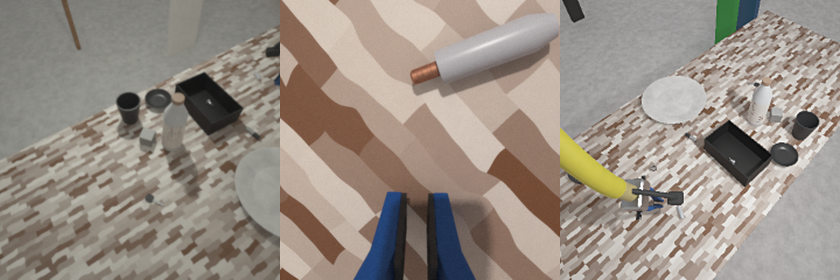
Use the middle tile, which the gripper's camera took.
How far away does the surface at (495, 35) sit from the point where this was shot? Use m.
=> It's roughly 0.082 m from the lens.
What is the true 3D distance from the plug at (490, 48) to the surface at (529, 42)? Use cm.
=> Just about 1.2 cm.
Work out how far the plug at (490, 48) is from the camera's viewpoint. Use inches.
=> Roughly 3.3 in from the viewpoint.
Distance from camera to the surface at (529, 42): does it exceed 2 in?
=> yes
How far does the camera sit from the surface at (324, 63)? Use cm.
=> Roughly 10.7 cm from the viewpoint.
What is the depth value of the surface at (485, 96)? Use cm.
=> It's roughly 9.8 cm from the lens.
